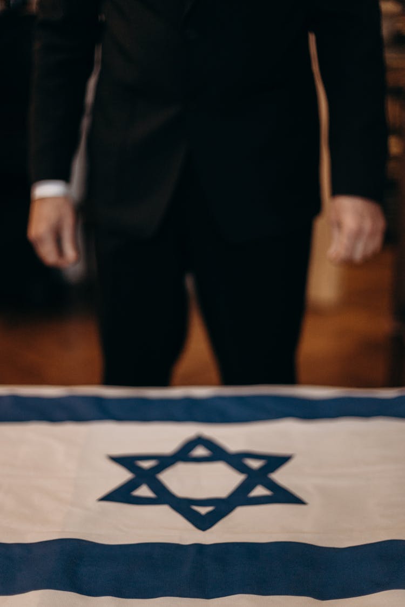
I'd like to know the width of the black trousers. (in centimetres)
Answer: Something like 43 centimeters.
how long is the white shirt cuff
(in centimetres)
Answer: Best guess, 8 centimeters.
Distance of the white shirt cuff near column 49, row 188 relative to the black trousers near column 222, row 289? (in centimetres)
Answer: ~41 centimeters
